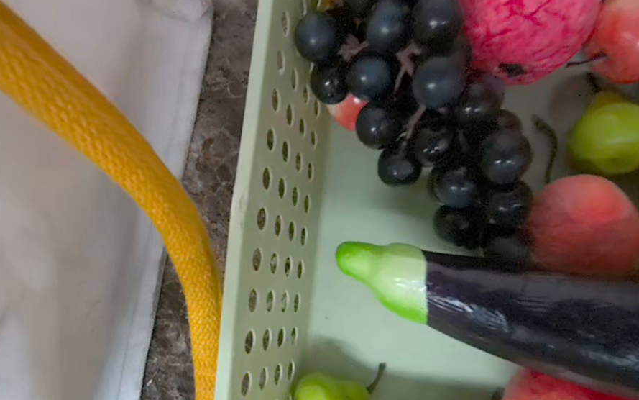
the green basket @ (248, 193) camera range ... 0.179 metres
distant one of the spot at pixel (57, 114), the spot at pixel (148, 285) ... the spot at pixel (148, 285)
the spot at pixel (346, 298) z distance from camera ... 0.243 metres
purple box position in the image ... not in this picture
